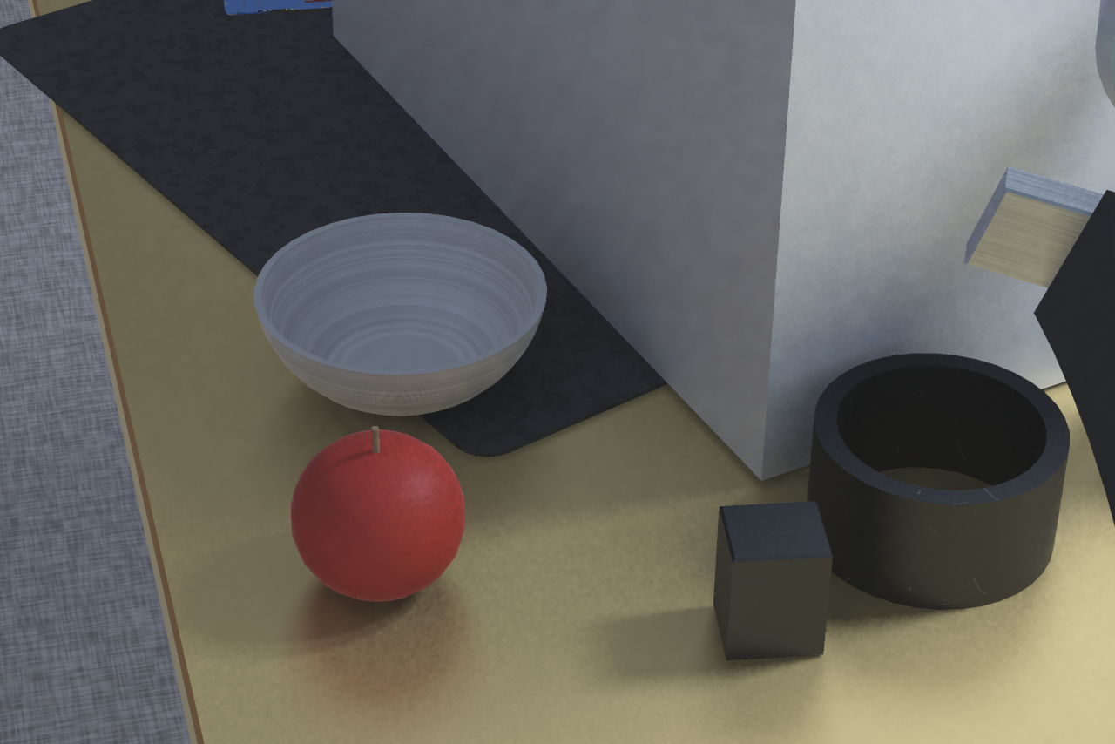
What's the camera's distance to the bowl at (401, 310)? (in centimetres) 108.0 cm
What depth would a depth sensor at the camera report for pixel (796, 320)? (in centimetres) 96.6 cm
the camera and the block at (772, 580) more than 40 cm apart? yes
Measured from the camera, is pixel (406, 38) farther than pixel (944, 591)? yes
How far is the bowl at (401, 310) located from the block at (772, 580)? (in centimetres) 24.5 cm
Report the depth value at pixel (686, 96). (in centimetres) 97.4 cm
